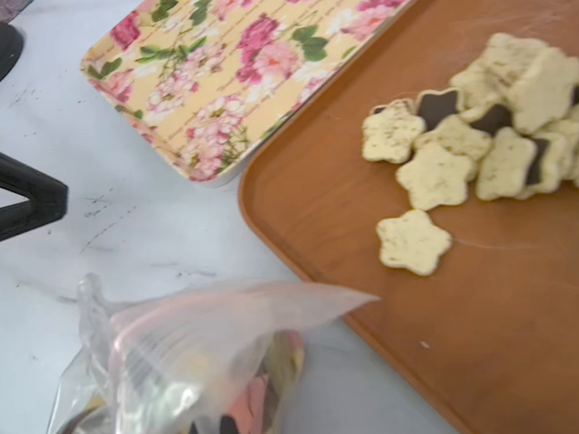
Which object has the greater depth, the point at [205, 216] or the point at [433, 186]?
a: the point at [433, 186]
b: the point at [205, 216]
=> b
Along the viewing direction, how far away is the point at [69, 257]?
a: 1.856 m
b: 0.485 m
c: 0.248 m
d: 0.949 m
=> c
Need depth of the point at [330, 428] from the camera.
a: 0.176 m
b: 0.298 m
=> a
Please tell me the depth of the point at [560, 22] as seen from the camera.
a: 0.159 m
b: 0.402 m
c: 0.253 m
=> c
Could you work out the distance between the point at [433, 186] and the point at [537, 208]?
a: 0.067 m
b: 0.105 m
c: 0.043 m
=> c
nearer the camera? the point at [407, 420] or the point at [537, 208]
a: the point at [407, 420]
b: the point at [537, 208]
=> a
